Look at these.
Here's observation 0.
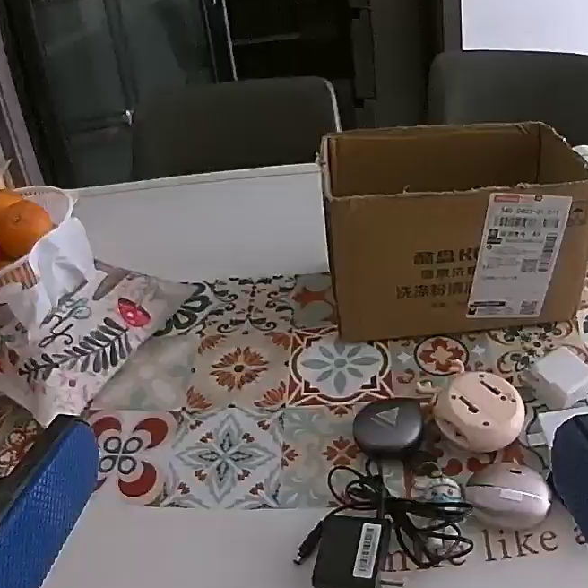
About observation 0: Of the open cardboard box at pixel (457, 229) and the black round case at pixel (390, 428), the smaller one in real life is the black round case.
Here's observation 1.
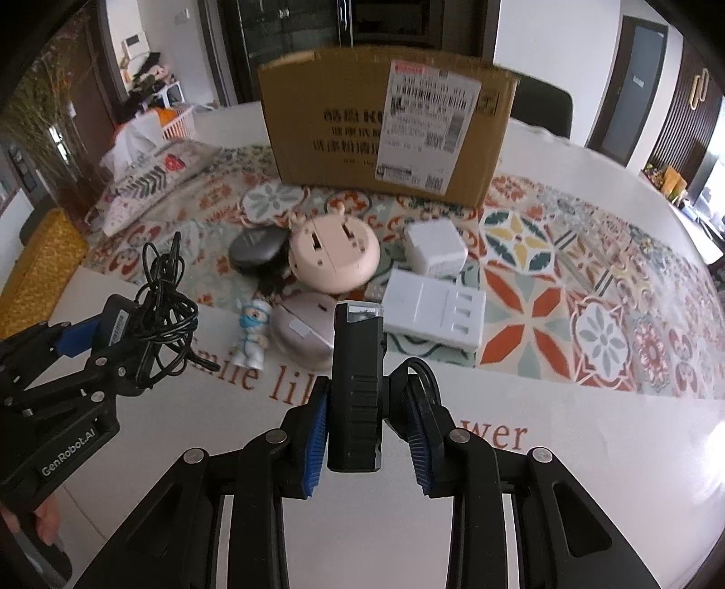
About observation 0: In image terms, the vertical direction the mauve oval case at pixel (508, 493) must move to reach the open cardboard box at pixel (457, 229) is up.
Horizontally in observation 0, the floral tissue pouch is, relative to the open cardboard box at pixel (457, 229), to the left.
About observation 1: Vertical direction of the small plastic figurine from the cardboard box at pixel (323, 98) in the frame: down
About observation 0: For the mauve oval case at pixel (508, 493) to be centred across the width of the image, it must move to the left.
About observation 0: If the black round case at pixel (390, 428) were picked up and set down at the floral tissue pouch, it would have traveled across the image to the left.
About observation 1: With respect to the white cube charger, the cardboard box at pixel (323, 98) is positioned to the left in the frame.
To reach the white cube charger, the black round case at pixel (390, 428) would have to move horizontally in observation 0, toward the right.
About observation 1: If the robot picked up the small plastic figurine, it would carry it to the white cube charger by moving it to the right in the frame.
